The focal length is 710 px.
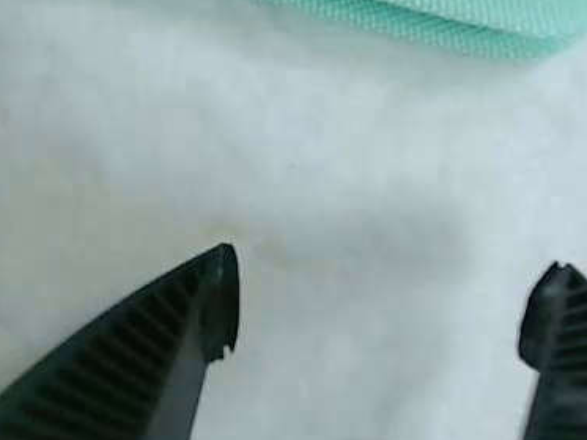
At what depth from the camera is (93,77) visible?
169 millimetres

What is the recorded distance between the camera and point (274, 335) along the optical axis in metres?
0.177

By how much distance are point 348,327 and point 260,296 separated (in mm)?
23

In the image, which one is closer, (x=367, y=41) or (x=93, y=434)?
(x=93, y=434)

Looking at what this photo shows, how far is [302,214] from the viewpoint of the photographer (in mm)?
177

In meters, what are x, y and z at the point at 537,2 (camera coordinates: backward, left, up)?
(-0.161, -0.056, 0.050)

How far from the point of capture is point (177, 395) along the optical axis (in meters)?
0.108

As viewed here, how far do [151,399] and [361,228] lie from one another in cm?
9.2

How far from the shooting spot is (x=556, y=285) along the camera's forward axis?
0.399ft

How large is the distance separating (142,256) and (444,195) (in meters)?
0.077

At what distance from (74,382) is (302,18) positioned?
11.0 cm

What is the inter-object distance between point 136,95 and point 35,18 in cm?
3.0

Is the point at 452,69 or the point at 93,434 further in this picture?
the point at 452,69

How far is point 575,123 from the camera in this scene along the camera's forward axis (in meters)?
0.186

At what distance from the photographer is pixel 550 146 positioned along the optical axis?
0.608 feet

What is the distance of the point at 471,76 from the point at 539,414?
4.29 inches

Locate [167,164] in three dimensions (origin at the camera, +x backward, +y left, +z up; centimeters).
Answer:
(-17.2, 3.1, 1.4)

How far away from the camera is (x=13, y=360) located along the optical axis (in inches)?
6.64

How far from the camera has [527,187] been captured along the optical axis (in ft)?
0.607

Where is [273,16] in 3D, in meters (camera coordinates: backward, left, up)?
(-0.174, 0.005, 0.051)
